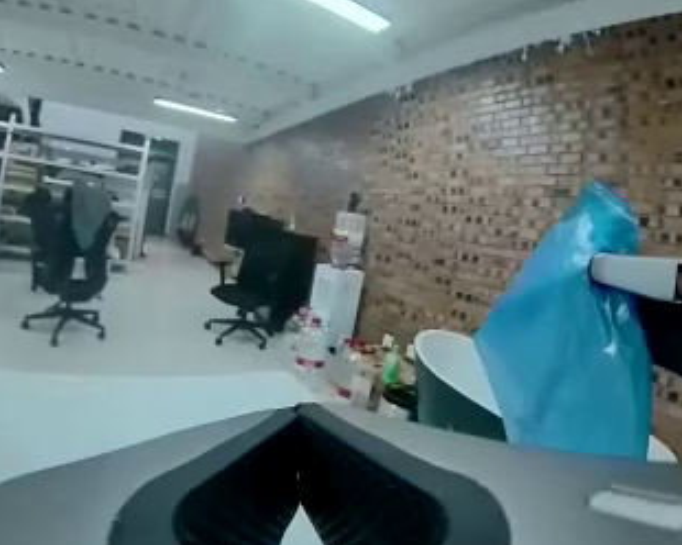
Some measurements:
From the lens, the spot at (383, 176) is about 2.60 m away.
As the crow flies, the spot at (416, 249) to the spot at (504, 253) is 0.64 m.
Measured from the camera, the spot at (540, 183) is 1.65 m away.
